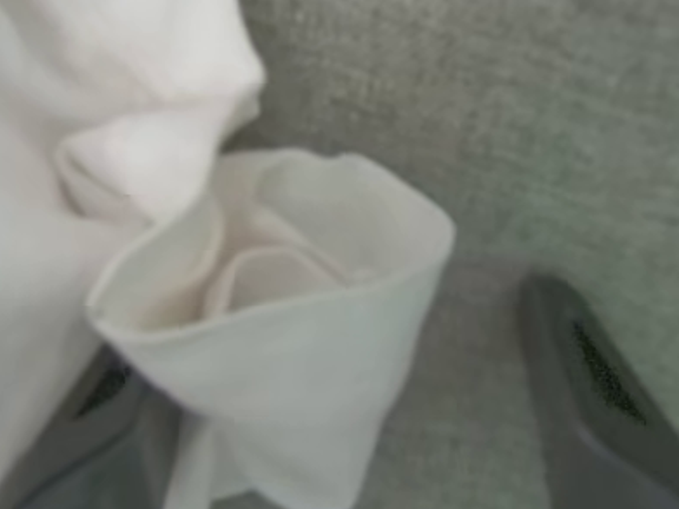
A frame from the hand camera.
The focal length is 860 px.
lens-to-point (103, 117) distance	8.7 cm
point (539, 466) depth estimate	9.2 cm
depth reading for point (56, 209)	8.4 cm
sensor-to-point (275, 264) distance	8.7 cm
